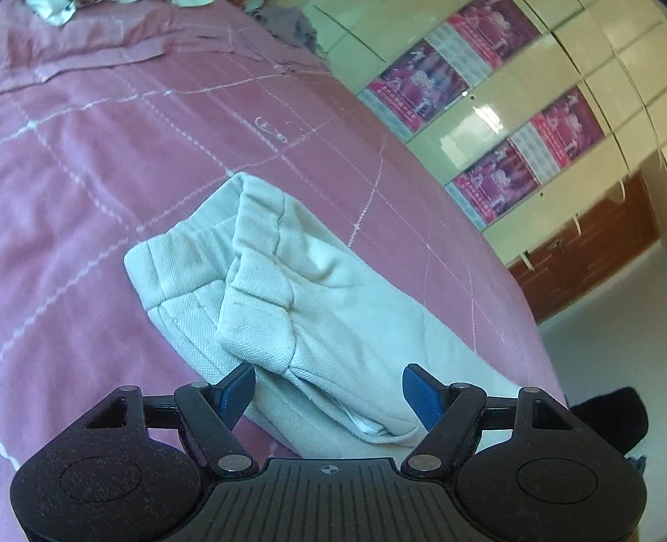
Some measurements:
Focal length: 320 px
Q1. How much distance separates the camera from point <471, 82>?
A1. around 5.0ft

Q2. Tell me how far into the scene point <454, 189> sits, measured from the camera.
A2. around 6.2ft

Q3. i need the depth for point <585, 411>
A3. around 5.9ft

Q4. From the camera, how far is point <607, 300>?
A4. around 8.0ft

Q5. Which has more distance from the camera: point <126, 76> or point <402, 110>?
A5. point <402, 110>

